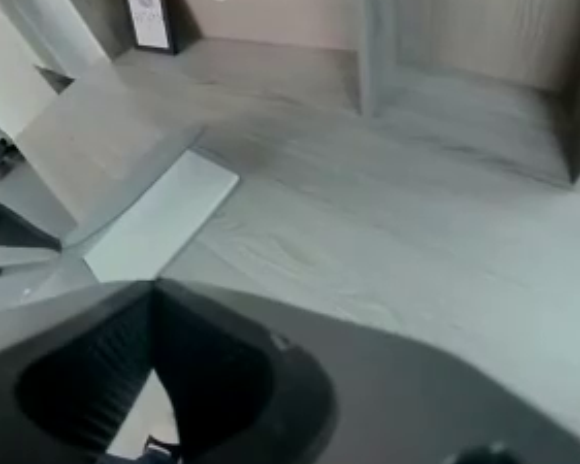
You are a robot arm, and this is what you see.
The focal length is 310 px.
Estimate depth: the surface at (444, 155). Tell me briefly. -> Roughly 360 millimeters from the viewpoint.
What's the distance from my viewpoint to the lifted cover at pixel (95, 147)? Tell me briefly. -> Around 459 millimeters.
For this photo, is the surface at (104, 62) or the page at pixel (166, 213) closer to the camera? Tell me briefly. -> The page at pixel (166, 213).
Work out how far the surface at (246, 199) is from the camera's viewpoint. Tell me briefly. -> 374 millimeters.
